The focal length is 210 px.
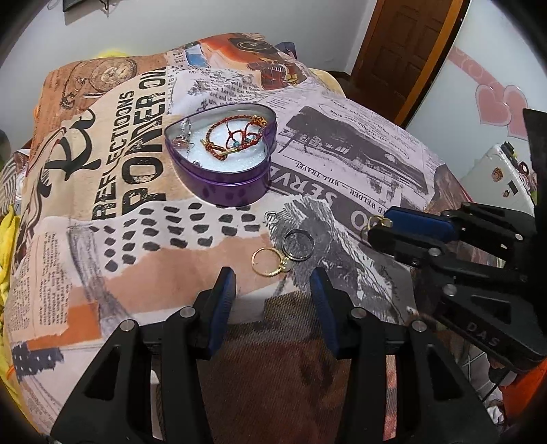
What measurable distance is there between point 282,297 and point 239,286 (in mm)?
27

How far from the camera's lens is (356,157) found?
19.2 cm

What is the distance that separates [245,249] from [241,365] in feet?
0.242

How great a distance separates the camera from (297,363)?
0.095 m

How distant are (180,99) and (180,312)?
9.20 inches

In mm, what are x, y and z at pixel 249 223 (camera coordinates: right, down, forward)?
(-18, 3, 147)

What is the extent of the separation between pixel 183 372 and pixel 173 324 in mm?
24

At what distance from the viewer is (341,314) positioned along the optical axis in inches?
3.08

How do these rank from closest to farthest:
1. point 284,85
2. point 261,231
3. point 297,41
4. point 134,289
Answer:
point 134,289, point 261,231, point 284,85, point 297,41

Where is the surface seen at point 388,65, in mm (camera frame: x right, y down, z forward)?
(984, -1337, 1242)

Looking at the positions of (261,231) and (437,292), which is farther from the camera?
(261,231)

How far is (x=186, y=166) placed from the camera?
0.455 feet

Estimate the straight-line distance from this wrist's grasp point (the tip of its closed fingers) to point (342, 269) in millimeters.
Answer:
46

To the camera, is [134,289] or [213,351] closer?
[213,351]

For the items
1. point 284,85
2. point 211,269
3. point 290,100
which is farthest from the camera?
point 284,85

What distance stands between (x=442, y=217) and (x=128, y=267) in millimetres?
203

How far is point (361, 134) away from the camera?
0.716 ft

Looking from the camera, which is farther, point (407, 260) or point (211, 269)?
point (211, 269)

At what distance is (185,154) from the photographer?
149mm

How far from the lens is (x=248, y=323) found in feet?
0.353

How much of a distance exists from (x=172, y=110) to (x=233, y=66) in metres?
0.325

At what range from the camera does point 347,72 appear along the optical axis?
1683mm

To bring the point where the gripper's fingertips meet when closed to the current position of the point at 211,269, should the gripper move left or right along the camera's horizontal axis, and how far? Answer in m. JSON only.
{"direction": "left", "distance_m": 0.039}

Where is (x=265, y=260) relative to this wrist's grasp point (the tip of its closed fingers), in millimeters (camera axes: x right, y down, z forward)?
(-5, -9, 2)

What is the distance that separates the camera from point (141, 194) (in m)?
0.147

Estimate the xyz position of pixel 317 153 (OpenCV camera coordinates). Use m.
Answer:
(0.041, -0.063, 0.189)

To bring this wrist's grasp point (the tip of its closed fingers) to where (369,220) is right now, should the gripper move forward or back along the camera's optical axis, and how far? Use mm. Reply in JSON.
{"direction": "forward", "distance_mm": 23}
